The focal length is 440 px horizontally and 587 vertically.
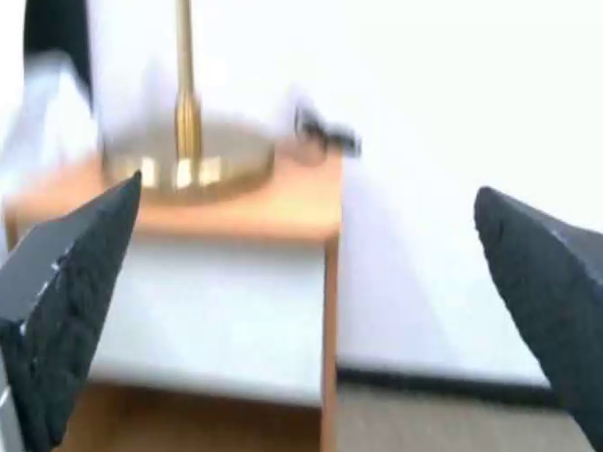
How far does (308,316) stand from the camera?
1.565ft

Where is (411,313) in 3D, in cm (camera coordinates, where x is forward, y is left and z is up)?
(91.1, -22.3, -13.4)

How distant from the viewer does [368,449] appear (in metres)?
0.849

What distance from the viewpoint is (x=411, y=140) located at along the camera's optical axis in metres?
0.817

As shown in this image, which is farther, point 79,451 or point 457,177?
point 457,177

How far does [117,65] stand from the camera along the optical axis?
0.825 metres

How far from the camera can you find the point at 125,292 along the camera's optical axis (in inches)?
19.21

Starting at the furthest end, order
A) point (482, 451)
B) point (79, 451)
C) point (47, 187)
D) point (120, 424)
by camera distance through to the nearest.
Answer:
1. point (482, 451)
2. point (120, 424)
3. point (79, 451)
4. point (47, 187)

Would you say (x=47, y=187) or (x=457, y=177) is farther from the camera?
(x=457, y=177)

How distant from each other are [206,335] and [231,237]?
0.103 metres

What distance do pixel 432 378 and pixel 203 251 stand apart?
653 millimetres

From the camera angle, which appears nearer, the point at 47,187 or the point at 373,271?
the point at 47,187

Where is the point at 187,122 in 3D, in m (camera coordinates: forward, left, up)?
(0.565, 0.153, 0.104)

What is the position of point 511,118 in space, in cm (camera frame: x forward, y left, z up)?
(78.9, -37.3, 14.5)

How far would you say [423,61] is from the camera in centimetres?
77.8

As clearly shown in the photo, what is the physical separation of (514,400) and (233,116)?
731mm

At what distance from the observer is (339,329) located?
0.936 m

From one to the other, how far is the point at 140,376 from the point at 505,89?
69.1 cm

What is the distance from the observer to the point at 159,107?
2.762 feet

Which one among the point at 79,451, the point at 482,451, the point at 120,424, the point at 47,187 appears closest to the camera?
the point at 47,187

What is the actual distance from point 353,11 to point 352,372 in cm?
56.1

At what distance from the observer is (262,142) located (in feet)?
2.004

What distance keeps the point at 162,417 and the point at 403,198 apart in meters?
0.544
